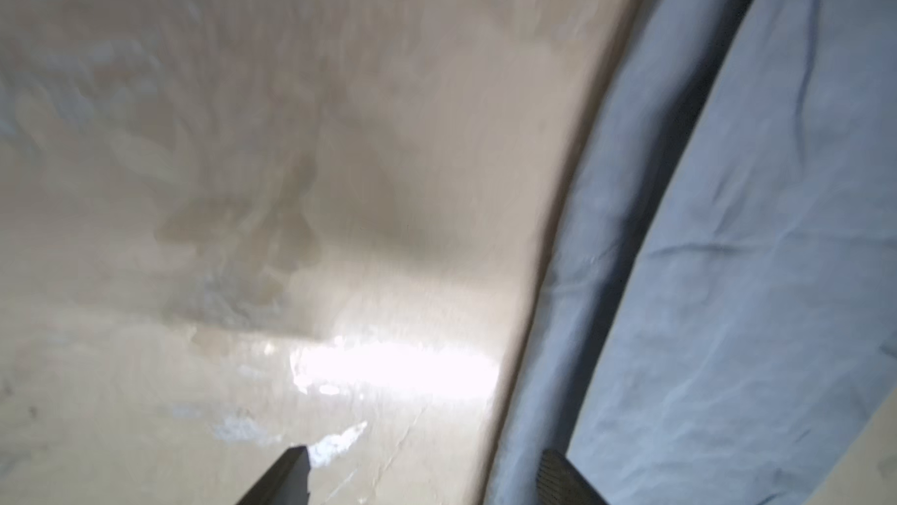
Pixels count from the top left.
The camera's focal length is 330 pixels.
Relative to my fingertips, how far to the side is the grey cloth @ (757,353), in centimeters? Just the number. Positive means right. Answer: +16.7
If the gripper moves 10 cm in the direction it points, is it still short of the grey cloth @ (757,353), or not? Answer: no
